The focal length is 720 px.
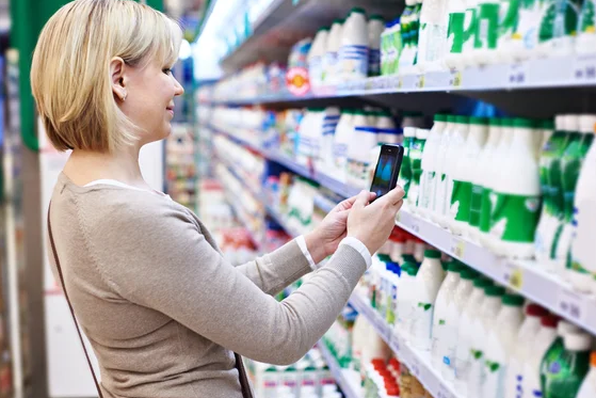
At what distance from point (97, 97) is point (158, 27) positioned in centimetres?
22

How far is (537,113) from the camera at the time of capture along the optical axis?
1729 millimetres

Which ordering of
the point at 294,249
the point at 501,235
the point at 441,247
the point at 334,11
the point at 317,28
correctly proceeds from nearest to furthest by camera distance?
the point at 501,235
the point at 441,247
the point at 294,249
the point at 334,11
the point at 317,28

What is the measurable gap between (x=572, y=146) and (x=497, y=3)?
376 mm

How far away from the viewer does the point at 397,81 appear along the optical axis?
194 cm

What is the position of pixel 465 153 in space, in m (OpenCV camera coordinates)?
(0.37, -0.10, 1.60)

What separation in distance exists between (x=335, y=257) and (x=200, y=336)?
342 millimetres

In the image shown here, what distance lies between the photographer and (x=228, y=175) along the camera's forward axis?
8.24 metres

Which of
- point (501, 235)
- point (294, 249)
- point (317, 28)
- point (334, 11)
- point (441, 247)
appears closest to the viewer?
point (501, 235)

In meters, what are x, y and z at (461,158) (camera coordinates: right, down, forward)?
(0.36, -0.09, 1.61)

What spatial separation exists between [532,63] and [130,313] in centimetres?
93

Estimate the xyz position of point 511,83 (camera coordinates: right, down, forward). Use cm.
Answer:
(36, -20, 123)

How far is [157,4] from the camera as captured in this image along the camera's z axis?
382cm

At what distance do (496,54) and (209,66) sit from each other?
921cm

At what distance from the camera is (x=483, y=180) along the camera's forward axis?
1.47 m

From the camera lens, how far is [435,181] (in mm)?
1777

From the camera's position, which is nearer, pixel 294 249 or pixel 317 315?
pixel 317 315

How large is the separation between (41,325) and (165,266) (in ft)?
10.4

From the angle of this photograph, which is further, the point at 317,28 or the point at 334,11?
the point at 317,28

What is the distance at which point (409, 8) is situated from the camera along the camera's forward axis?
2192mm

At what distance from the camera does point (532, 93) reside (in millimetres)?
1663

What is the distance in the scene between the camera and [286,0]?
324cm
